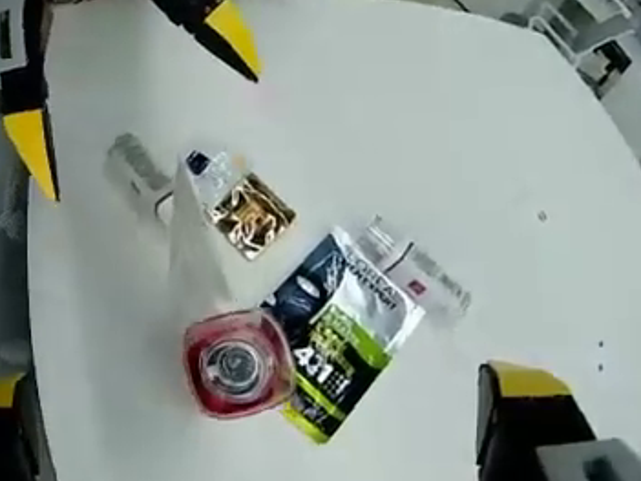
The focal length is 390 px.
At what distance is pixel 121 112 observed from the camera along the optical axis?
34.3 centimetres

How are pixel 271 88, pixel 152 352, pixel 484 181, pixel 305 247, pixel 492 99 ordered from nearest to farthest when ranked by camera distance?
pixel 152 352 → pixel 305 247 → pixel 271 88 → pixel 484 181 → pixel 492 99

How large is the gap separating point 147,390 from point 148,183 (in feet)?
0.543

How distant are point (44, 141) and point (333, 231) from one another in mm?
257

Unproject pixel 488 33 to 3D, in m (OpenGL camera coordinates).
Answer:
(0.376, 0.419, -0.678)

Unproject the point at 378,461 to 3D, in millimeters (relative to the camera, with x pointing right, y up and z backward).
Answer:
(54, -181, -277)

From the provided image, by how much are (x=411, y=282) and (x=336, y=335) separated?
0.085 m

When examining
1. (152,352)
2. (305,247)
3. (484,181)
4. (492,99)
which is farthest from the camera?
(492,99)

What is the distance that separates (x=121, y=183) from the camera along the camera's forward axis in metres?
0.311

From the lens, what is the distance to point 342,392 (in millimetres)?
291

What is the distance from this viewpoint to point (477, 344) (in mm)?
350

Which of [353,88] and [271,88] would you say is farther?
[353,88]

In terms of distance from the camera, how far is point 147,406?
244 millimetres

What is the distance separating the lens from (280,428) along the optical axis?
0.879 feet

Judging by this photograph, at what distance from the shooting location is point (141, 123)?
1.129ft

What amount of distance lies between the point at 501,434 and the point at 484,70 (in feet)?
2.168

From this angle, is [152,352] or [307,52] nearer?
[152,352]

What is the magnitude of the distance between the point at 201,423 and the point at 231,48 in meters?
0.247

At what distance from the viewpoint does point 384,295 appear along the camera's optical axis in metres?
0.339

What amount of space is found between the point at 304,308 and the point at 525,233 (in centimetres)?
30.5

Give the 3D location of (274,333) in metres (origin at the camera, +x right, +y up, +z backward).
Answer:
(-0.016, -0.034, -0.138)

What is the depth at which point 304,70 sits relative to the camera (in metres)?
0.444
